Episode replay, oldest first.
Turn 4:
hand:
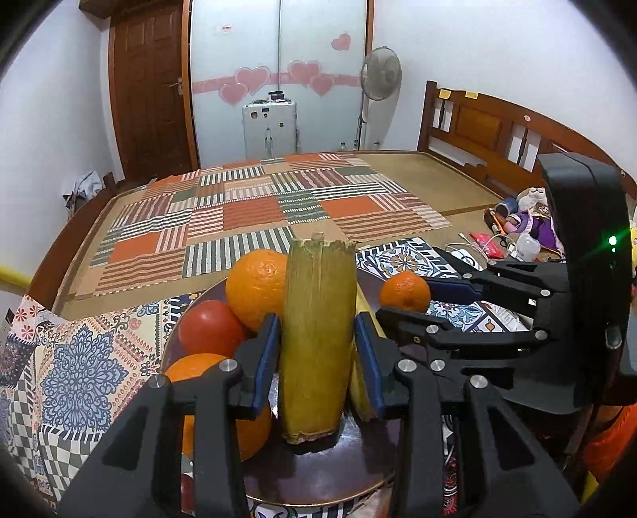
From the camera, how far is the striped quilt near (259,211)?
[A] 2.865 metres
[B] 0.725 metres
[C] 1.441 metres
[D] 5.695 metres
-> B
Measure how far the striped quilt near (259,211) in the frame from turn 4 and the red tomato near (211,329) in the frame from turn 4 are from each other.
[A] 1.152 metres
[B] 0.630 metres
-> B
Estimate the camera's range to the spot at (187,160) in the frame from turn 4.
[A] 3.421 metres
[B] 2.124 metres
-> B
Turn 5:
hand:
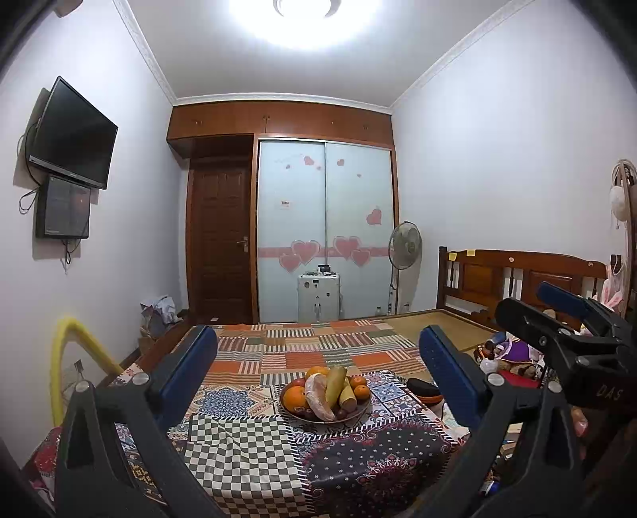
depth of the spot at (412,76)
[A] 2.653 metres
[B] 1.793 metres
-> B
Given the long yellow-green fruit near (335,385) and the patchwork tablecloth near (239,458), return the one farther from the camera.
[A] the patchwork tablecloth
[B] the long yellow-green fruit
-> B
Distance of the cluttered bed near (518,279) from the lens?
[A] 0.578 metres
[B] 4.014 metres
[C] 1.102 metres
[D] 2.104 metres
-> C
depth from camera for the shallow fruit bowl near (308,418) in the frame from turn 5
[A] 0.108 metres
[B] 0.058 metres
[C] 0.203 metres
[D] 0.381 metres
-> D
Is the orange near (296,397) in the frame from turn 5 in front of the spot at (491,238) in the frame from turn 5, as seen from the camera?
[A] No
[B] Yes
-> B
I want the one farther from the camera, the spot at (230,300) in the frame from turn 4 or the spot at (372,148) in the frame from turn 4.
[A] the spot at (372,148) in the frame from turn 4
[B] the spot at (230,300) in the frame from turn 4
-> A
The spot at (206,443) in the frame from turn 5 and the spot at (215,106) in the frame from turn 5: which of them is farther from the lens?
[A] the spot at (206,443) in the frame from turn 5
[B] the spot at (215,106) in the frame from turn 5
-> B
